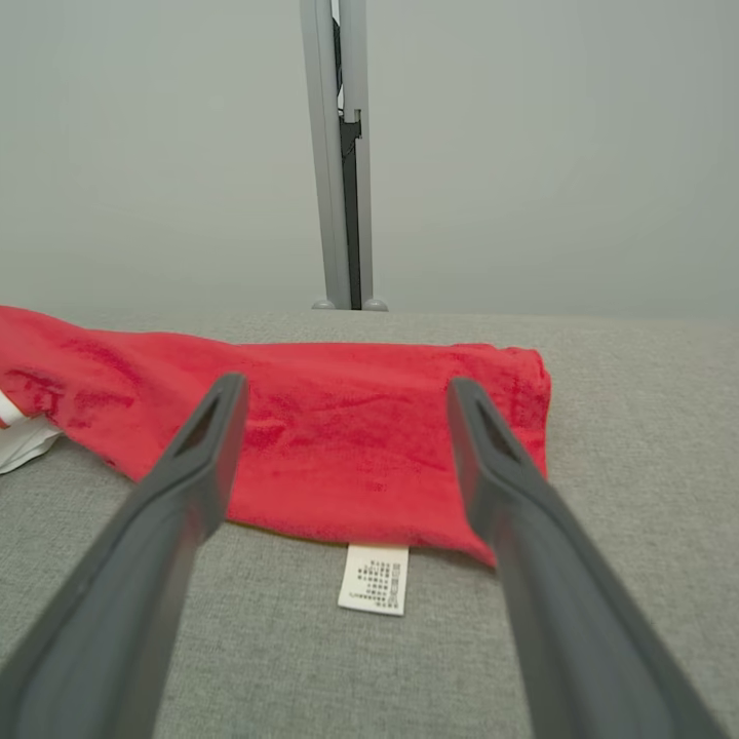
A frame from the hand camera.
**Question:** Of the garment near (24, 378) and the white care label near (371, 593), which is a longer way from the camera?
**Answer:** the garment

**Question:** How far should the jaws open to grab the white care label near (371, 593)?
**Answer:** around 2.5 cm

